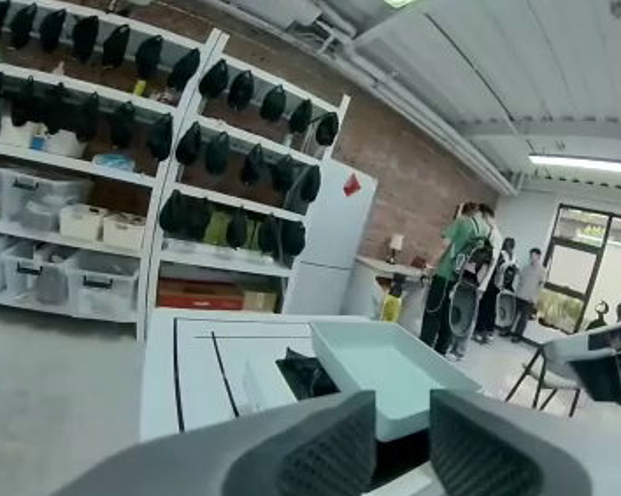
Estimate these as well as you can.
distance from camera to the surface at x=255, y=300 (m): 2.13
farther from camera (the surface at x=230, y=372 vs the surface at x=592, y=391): surface at x=230, y=372
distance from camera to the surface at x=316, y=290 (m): 2.18
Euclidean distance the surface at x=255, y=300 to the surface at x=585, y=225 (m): 4.57
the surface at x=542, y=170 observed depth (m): 2.93
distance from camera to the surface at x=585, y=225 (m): 2.57
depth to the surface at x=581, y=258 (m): 2.59
